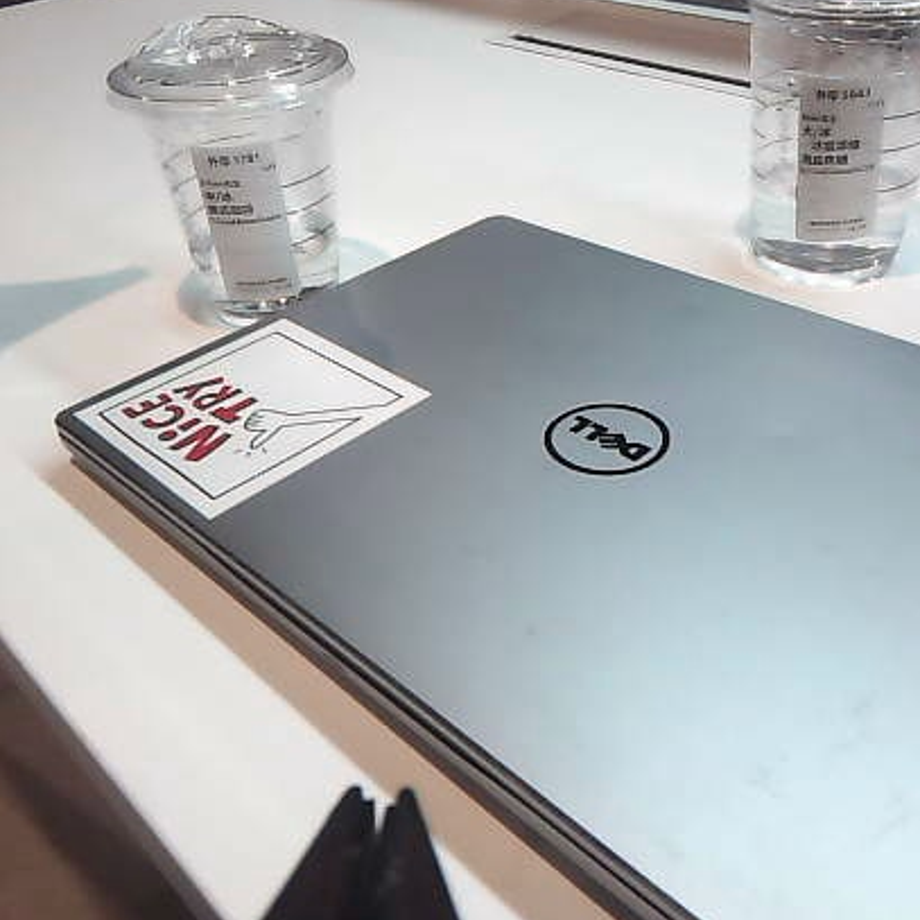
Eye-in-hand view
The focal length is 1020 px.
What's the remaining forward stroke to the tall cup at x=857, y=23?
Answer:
Still 0.348 meters.
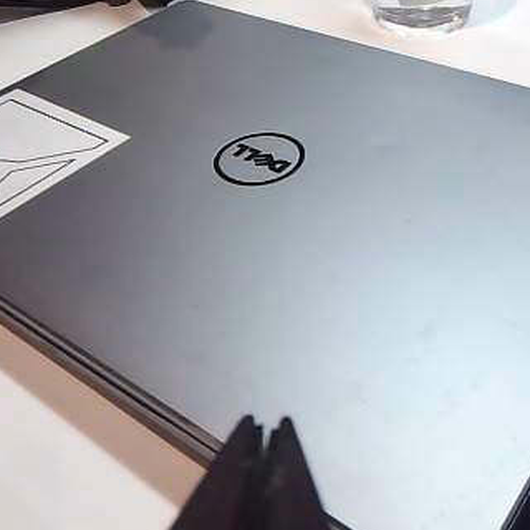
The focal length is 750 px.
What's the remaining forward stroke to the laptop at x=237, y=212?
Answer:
Still 0.181 meters.
